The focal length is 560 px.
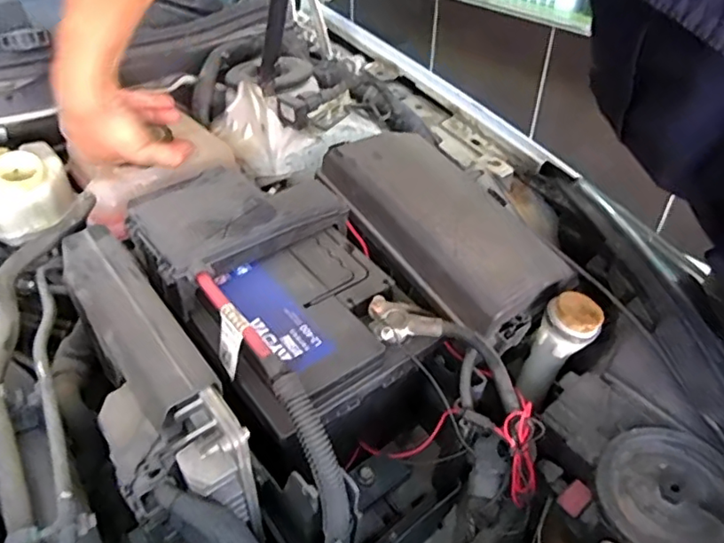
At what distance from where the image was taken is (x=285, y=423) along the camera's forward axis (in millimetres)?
410

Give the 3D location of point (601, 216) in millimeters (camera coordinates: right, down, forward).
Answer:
(245, -57, 574)

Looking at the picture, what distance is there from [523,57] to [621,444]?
205.1 cm

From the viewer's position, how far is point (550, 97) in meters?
2.611

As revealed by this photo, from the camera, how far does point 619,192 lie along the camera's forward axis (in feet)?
7.266

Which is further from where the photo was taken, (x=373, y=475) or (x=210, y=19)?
(x=210, y=19)

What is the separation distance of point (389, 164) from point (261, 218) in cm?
17.3

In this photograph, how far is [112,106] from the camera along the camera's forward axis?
1.484 feet

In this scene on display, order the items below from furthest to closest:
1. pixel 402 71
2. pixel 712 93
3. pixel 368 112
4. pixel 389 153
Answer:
pixel 402 71
pixel 368 112
pixel 389 153
pixel 712 93

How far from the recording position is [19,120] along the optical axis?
2.006 feet

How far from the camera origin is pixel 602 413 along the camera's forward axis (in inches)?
18.20

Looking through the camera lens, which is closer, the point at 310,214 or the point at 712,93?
the point at 712,93

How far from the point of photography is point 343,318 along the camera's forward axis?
0.459 meters

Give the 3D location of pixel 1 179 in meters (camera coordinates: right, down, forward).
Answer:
(-0.340, -0.087, 0.535)

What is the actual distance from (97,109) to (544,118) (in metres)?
2.486

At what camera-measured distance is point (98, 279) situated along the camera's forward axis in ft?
1.442

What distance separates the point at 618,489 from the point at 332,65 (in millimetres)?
614

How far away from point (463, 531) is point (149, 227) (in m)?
0.382

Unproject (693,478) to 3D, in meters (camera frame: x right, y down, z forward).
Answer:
(0.240, 0.150, 0.405)

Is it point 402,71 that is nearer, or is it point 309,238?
point 309,238

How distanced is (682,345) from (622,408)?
2.78 inches

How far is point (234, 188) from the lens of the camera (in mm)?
525

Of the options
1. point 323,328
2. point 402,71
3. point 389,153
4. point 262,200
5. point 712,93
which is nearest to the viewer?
point 712,93
